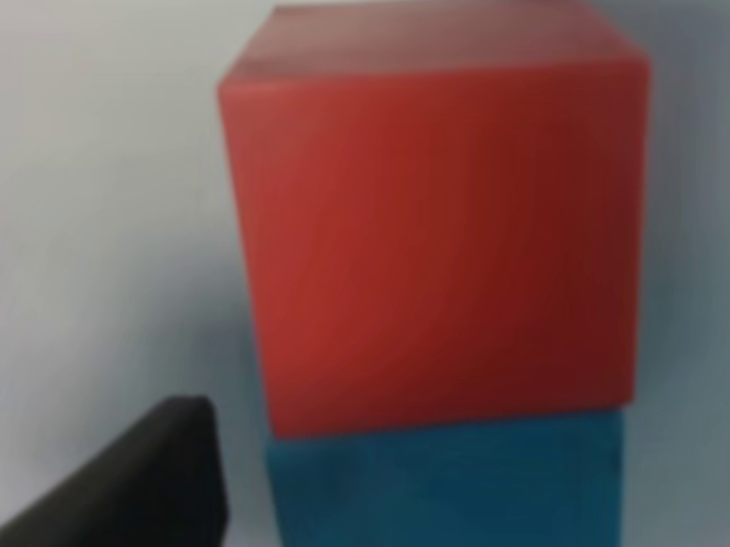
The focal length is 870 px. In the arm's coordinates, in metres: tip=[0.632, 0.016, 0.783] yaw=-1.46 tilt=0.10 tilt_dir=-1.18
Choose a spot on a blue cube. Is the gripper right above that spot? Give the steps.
Blue cube: at (447, 485)
Spot straight below the gripper: (481, 424)
Gap right in the image ~ -0.007 m
Gap up in the image ~ 0.006 m, after correcting for the viewing angle (in raw pixels, the point is below the landing spot)
Image right, in the arm's axes = (cos(yaw), sin(yaw)) = (cos(-1.46), sin(-1.46)) = (0.111, -0.994)
Image up, in the arm's axes = (-sin(yaw), cos(yaw)) = (0.994, 0.111)
Move = gap right * image right + gap up * image up = -0.007 * (0.111, -0.994) + 0.006 * (0.994, 0.111) = (0.005, 0.008) m
New position = tip + move = (0.632, 0.016) + (0.005, 0.008) = (0.637, 0.024) m
Distance to move = sqrt(0.005**2 + 0.008**2) = 0.009 m
Lined up (within 0.02 m)? 0.009 < 0.02, so yes
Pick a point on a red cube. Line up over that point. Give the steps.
Red cube: at (433, 207)
Spot straight below the gripper: (481, 424)
Gap right in the image ~ -0.009 m
Gap up in the image ~ 0.039 m
Image right, in the arm's axes = (cos(yaw), sin(yaw)) = (cos(-1.46), sin(-1.46)) = (0.111, -0.994)
Image up, in the arm's axes = (-sin(yaw), cos(yaw)) = (0.994, 0.111)
Move = gap right * image right + gap up * image up = -0.009 * (0.111, -0.994) + 0.039 * (0.994, 0.111) = (0.038, 0.013) m
New position = tip + move = (0.632, 0.016) + (0.038, 0.013) = (0.670, 0.029) m
Distance to move = sqrt(0.038**2 + 0.013**2) = 0.040 m
Lined up already (within 0.02 m)? 0.040 >= 0.02, so no
